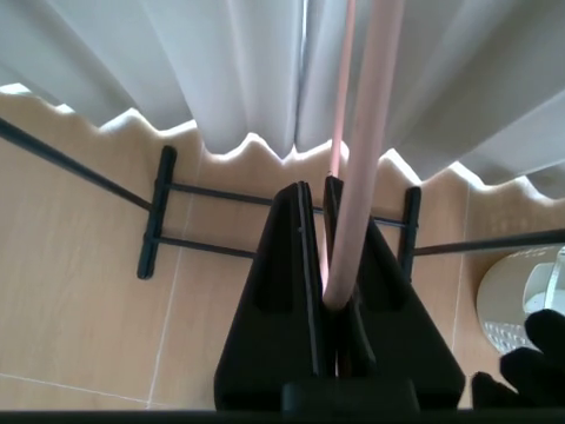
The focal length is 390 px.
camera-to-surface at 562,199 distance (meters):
1.205
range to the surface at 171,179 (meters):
1.201
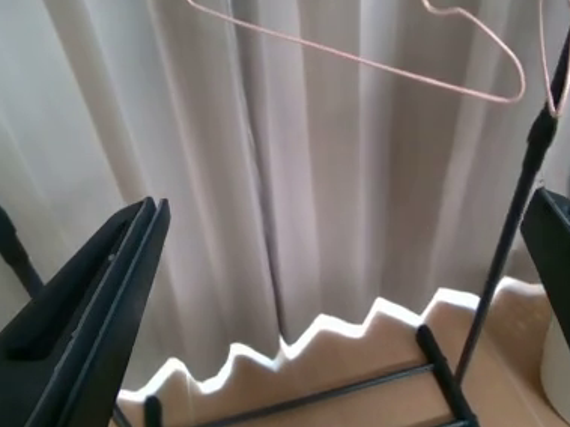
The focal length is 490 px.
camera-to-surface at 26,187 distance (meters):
0.864
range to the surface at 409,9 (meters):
0.832
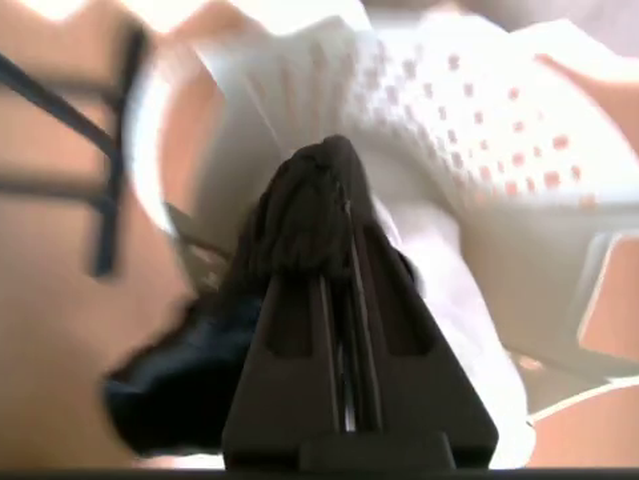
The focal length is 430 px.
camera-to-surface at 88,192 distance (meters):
0.678
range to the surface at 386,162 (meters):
0.670
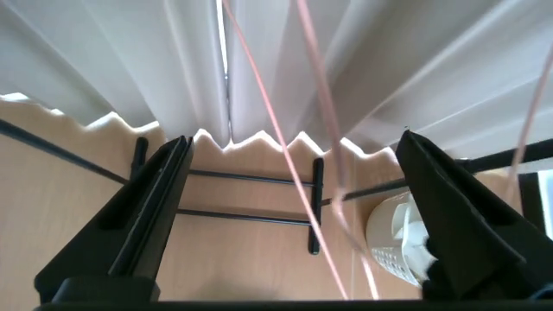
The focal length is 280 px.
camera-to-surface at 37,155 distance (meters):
1.139
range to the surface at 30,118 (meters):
1.175
